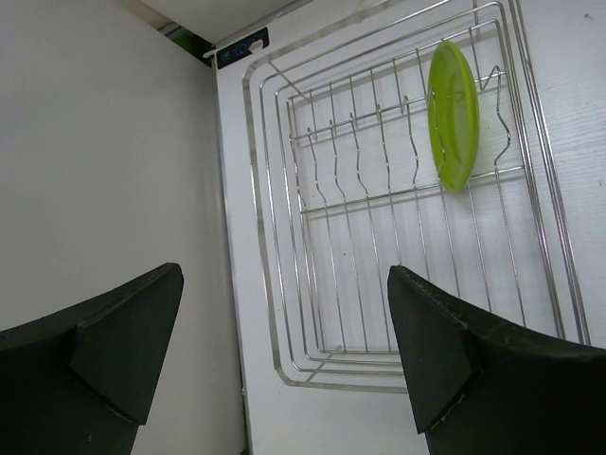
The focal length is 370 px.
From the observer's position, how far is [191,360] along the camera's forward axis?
568 millimetres

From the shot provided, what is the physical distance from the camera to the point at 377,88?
50.1 cm

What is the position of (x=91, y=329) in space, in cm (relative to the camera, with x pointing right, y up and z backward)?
(-4.8, -2.3, -8.7)

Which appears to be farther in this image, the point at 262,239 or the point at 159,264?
the point at 262,239

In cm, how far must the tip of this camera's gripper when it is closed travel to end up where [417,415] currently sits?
6.9

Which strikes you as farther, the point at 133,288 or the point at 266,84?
the point at 266,84

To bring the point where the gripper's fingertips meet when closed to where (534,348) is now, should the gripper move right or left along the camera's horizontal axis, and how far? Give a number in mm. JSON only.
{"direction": "right", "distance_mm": 48}

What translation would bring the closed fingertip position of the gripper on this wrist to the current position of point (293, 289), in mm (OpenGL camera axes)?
(1, -70, -404)

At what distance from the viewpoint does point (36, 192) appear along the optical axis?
40.4 cm

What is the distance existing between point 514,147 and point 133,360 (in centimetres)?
44.8

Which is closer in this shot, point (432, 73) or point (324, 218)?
point (432, 73)

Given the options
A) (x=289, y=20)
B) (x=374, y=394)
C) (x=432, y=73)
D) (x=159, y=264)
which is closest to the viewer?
(x=432, y=73)

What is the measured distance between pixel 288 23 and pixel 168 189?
0.319 meters

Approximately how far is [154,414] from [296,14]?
2.026ft

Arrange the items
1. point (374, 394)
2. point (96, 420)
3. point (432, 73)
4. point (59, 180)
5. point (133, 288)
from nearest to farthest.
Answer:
point (96, 420)
point (133, 288)
point (432, 73)
point (59, 180)
point (374, 394)

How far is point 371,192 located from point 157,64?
0.393 meters

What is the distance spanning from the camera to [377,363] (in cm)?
47.9

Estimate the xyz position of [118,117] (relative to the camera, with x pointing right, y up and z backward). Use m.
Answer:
(-0.244, 0.157, -0.509)

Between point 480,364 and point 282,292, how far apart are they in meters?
0.496

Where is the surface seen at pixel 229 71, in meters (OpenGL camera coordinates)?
(-0.114, 0.273, -0.635)

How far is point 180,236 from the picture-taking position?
1.904 feet

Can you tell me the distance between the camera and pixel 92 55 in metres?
0.486

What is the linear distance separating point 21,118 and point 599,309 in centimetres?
64.1

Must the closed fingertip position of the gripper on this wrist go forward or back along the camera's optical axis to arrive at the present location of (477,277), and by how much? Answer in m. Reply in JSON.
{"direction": "forward", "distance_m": 0.281}

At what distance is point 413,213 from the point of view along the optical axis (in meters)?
0.470

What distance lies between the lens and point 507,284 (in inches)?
16.35

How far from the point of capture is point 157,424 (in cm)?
50.1
